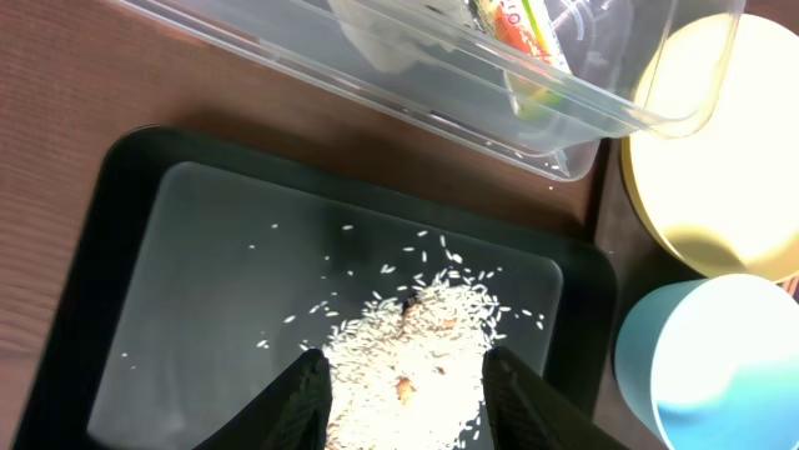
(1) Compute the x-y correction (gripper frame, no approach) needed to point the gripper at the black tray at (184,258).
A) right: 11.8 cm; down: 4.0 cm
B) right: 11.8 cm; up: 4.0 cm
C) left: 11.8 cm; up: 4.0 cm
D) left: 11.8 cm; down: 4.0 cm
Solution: D
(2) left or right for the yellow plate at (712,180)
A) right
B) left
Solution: A
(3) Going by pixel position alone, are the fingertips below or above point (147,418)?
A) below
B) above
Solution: B
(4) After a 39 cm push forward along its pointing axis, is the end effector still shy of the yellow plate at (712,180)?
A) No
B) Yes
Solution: A
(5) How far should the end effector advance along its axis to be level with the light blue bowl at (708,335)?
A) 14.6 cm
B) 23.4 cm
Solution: A
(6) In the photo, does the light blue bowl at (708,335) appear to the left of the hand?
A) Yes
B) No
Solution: B
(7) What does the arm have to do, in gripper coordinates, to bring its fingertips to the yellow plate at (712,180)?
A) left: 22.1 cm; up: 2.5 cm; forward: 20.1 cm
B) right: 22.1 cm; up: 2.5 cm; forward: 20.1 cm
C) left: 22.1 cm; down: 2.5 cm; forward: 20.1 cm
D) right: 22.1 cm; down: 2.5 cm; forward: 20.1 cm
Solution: D
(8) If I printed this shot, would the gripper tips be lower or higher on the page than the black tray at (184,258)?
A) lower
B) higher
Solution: A
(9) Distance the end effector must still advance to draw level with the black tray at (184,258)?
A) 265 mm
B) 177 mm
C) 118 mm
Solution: C
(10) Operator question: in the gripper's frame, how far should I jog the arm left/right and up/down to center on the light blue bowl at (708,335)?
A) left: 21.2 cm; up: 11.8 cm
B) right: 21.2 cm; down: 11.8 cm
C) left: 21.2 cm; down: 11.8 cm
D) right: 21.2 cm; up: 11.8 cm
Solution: B
